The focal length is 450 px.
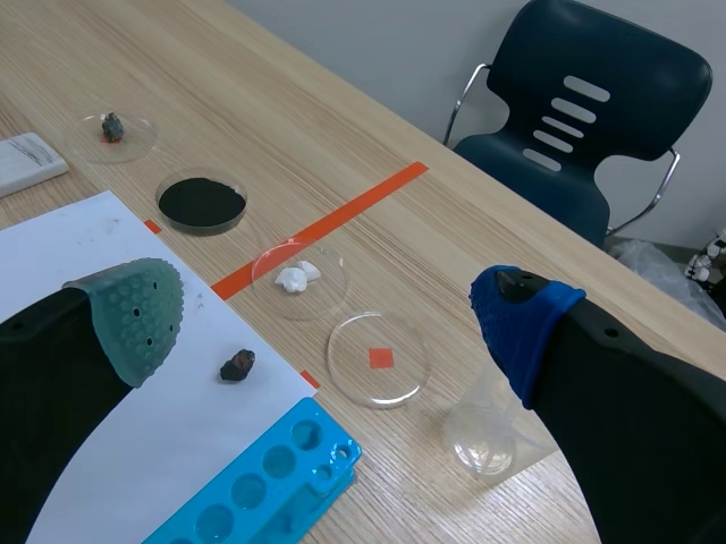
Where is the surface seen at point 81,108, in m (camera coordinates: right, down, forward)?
(-0.338, -0.189, 0.513)

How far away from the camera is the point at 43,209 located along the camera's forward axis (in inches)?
16.27

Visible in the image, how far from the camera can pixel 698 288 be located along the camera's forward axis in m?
1.478

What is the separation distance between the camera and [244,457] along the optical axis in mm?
251

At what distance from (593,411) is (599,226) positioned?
1138 mm

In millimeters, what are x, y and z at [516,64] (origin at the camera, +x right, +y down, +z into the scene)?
(341, -479, 1024)

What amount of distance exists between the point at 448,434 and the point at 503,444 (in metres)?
0.068

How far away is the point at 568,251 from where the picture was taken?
540 mm

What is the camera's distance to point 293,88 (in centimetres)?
63.3

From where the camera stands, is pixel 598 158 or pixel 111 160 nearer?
pixel 111 160

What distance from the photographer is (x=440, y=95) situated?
122.8cm

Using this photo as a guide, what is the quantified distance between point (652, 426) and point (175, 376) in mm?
342

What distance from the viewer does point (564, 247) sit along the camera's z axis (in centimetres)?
54.1

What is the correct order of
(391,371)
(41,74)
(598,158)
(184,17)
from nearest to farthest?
(391,371) < (41,74) < (184,17) < (598,158)

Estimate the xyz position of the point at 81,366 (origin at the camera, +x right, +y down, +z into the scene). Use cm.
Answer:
(-5.7, 1.9, 8.6)

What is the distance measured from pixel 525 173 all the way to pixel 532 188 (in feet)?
0.150

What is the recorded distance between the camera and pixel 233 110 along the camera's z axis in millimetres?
571

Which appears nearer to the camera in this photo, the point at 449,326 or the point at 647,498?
the point at 647,498

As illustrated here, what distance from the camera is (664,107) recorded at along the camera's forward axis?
931 millimetres

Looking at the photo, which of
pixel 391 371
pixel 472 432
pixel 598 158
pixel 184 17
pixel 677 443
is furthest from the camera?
pixel 598 158

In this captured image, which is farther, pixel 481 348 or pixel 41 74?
pixel 41 74

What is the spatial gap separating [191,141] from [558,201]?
901 mm

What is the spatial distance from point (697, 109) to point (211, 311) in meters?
1.038
